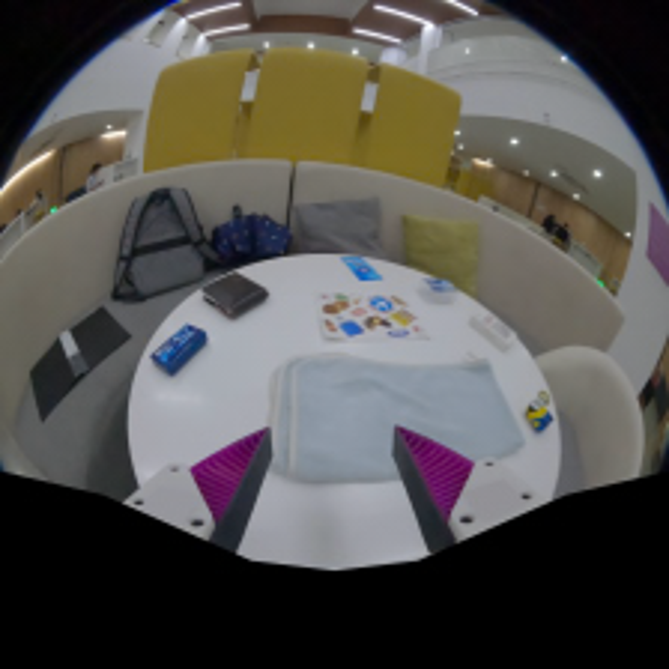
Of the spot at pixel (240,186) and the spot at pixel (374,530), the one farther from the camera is the spot at pixel (240,186).
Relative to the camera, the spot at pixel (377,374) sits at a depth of 40.4 centimetres.
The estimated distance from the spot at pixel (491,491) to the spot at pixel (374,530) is 21.4 centimetres.
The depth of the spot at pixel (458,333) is 53.3 centimetres.
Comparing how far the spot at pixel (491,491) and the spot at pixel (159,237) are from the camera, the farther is the spot at pixel (159,237).
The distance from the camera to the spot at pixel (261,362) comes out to 38.9 centimetres.
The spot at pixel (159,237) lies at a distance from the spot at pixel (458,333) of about 110.6 centimetres.
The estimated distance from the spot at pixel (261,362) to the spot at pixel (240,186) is 104.2 centimetres.
